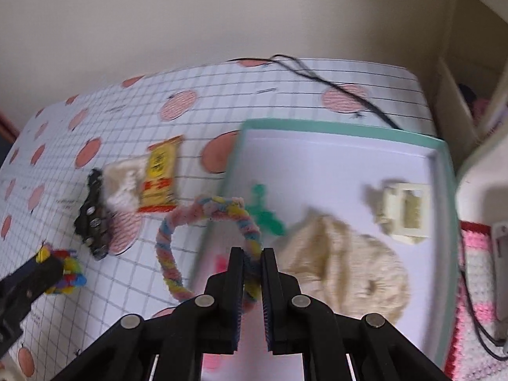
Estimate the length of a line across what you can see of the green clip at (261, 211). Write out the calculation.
Physical span ≈ 4.9 cm
Edge pixels: (251, 190), (274, 236)
Apparent span = √((274 - 251)² + (236 - 190)²) = 51 px
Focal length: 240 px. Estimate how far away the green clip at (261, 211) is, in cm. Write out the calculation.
Distance = focal length × physical span / apparent span = 240 × 4.9 / 51 = 23.1 cm
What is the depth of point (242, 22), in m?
0.38
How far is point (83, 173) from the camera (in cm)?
35.5
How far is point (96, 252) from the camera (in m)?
0.24
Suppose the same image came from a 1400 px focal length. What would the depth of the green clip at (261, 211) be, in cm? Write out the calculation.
Distance = focal length × physical span / apparent span = 1400 × 4.9 / 51 = 134.5 cm
